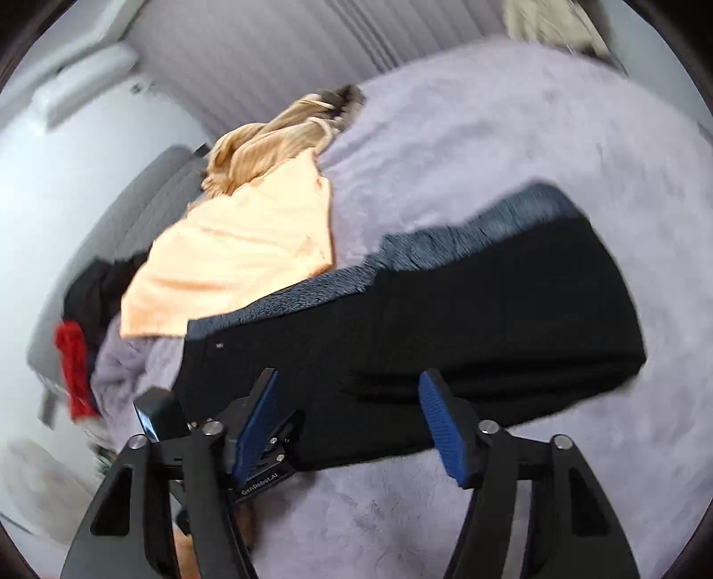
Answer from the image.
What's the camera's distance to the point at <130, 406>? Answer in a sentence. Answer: Relative to the camera, the point at <130, 406> sits at a depth of 56.0 cm.
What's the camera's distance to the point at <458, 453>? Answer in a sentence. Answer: Relative to the camera, the point at <458, 453> sits at a depth of 6.7 cm.
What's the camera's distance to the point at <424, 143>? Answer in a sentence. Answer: Relative to the camera, the point at <424, 143> sits at a depth of 38.1 cm.
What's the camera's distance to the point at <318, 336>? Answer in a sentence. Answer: Relative to the camera, the point at <318, 336> sits at a depth of 28.7 cm.
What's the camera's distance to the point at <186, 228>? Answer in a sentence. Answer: Relative to the camera, the point at <186, 228> sits at a depth of 70.3 cm.
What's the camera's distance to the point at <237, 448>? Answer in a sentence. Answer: Relative to the camera, the point at <237, 448> sits at a depth of 6.5 cm.
